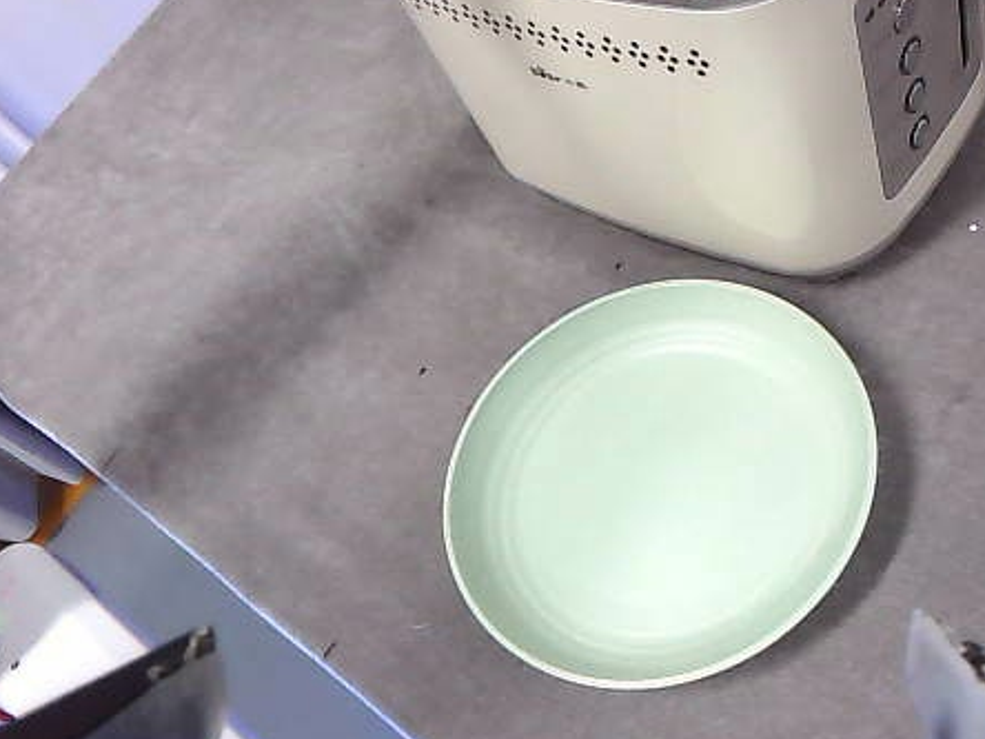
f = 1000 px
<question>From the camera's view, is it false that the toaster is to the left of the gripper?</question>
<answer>Yes.</answer>
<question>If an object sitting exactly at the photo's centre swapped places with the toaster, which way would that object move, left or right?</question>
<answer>Right.</answer>
